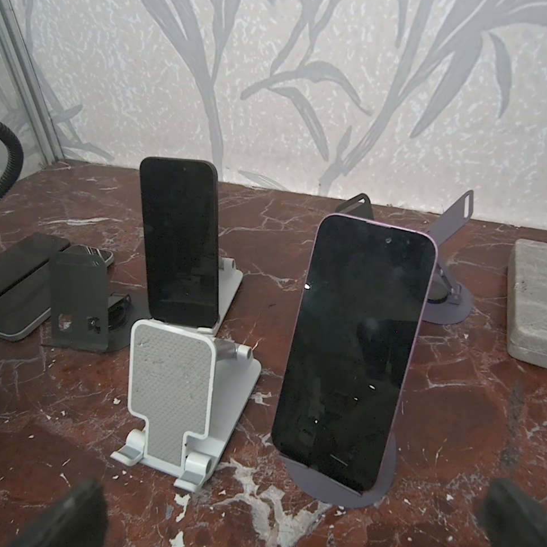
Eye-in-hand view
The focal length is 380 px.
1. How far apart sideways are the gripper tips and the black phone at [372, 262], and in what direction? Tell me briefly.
45 millimetres right to line up with the black phone at [372, 262].
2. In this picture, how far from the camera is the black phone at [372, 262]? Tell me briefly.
The camera is 218 millimetres from the black phone at [372, 262].
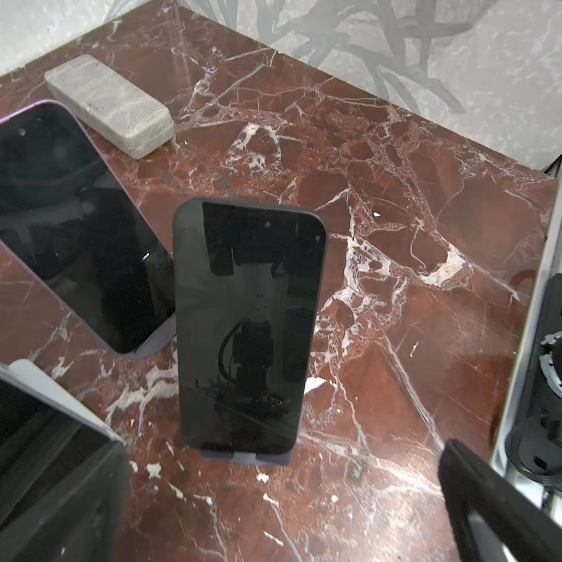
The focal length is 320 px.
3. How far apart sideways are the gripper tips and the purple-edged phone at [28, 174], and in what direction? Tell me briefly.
140 millimetres left to line up with the purple-edged phone at [28, 174].
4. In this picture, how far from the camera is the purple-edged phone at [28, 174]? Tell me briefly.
The camera is 172 millimetres from the purple-edged phone at [28, 174].
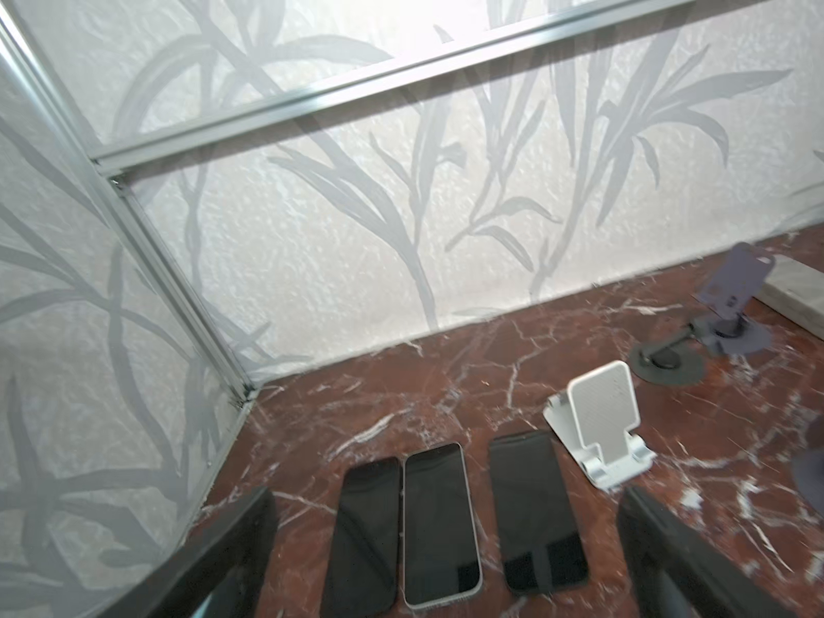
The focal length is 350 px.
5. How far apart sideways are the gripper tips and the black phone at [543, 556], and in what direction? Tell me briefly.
84 millimetres right to line up with the black phone at [543, 556].
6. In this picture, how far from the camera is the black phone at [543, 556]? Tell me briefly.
The camera is 300 millimetres from the black phone at [543, 556].
